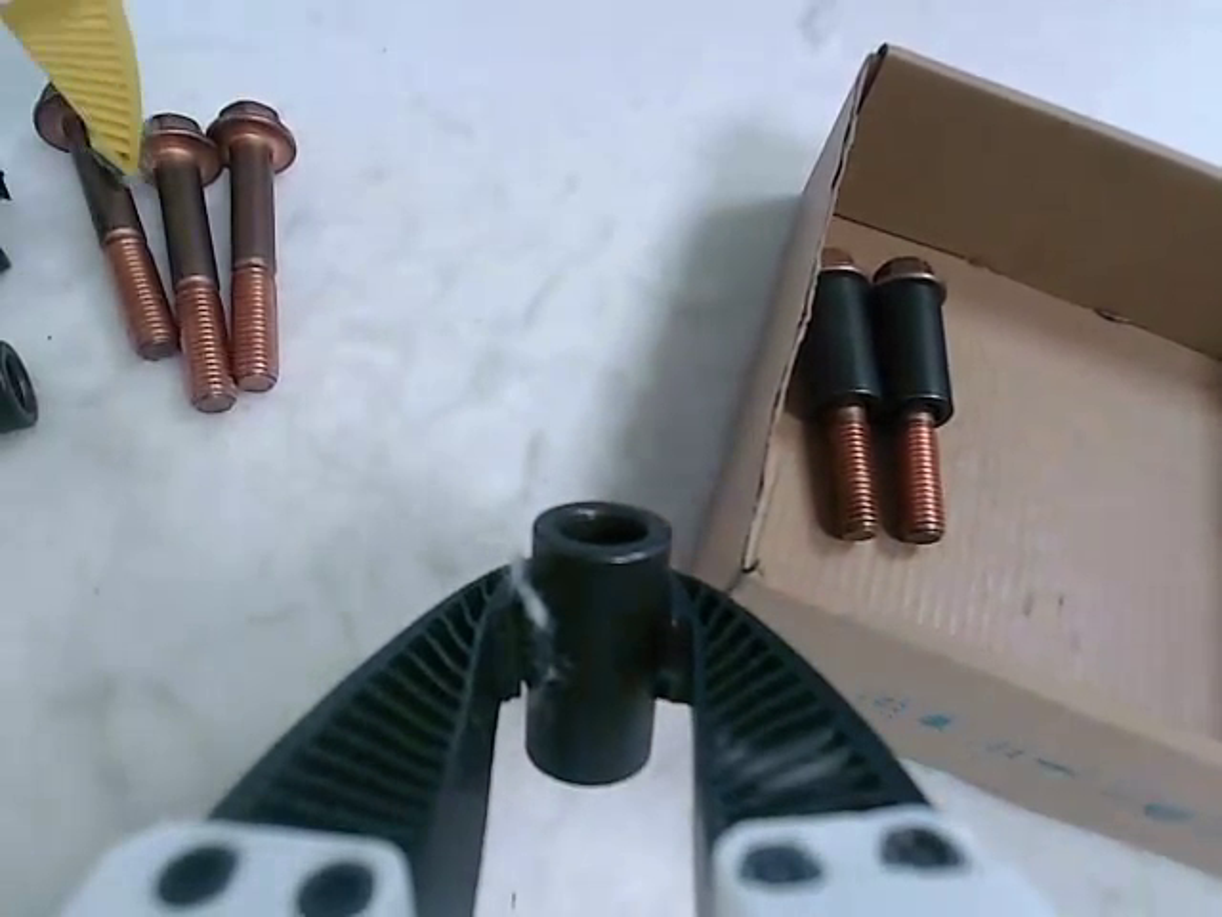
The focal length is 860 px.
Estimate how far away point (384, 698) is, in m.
0.101
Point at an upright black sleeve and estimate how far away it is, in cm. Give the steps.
Pixel: (596, 652)
Endpoints: (598, 501), (601, 784)
Apparent span = sqrt((601 - 598)^2 + (784 - 501)^2) = 283 px
True span ≈ 4.2 cm
Distance from the camera = focal length * true span / apparent span = 860 * 4.2 / 283 = 12.8 cm
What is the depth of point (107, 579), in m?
0.171
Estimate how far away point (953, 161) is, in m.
0.230
